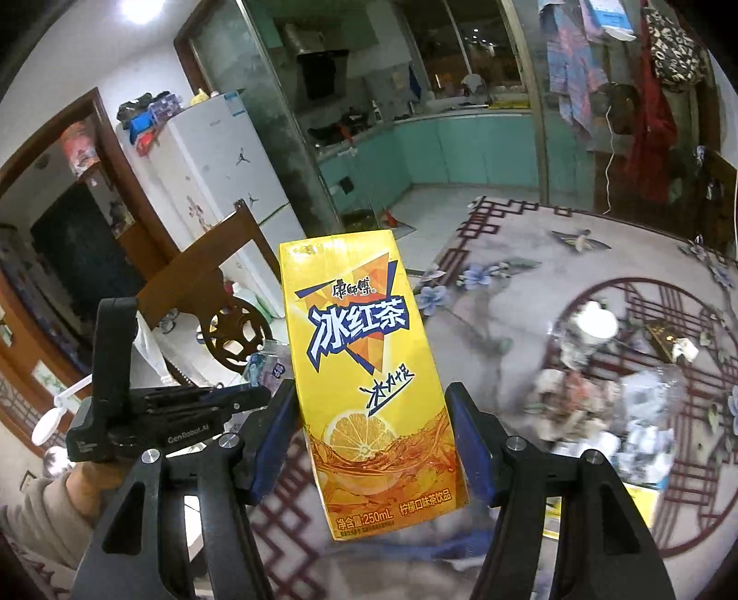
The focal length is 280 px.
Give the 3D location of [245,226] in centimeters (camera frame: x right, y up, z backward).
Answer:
(-28.9, 19.9, -59.6)

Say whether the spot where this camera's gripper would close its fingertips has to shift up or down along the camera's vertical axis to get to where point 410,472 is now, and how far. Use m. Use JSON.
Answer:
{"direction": "down", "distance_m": 0.024}

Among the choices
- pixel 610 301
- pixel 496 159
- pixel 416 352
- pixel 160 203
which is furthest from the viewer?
pixel 496 159

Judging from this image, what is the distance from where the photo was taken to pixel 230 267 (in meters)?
1.616

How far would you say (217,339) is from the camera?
59.7 centimetres

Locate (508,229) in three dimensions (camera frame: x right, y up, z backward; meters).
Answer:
(0.282, 0.170, -0.516)

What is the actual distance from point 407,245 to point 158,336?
1.721 metres

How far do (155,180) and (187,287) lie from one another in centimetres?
144.9

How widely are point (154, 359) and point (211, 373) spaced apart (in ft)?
4.387

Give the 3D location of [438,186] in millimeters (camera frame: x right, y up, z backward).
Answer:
(689, 1253, -2594)

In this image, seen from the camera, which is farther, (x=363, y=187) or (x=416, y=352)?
(x=363, y=187)

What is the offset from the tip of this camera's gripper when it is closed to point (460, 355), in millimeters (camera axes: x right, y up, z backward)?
(115, -19, -223)

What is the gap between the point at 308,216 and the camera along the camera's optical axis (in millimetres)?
1836

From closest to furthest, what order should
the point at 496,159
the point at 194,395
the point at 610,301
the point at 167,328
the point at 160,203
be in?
the point at 194,395
the point at 610,301
the point at 160,203
the point at 496,159
the point at 167,328

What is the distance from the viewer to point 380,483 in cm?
9.2

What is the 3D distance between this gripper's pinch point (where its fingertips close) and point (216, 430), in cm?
11.0

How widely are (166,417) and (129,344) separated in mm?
51

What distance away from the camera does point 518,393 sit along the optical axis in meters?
0.287

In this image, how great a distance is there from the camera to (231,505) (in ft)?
0.163

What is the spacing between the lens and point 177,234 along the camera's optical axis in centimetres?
152.8

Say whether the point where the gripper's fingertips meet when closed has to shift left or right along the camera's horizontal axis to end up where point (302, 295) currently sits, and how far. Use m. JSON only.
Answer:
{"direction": "left", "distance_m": 0.029}

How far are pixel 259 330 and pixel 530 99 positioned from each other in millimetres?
1141

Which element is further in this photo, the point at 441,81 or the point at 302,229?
the point at 441,81

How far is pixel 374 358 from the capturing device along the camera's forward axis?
0.109m

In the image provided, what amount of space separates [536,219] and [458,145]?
6.989 feet

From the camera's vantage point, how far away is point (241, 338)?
63.6 cm

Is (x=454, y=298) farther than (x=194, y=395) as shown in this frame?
Yes
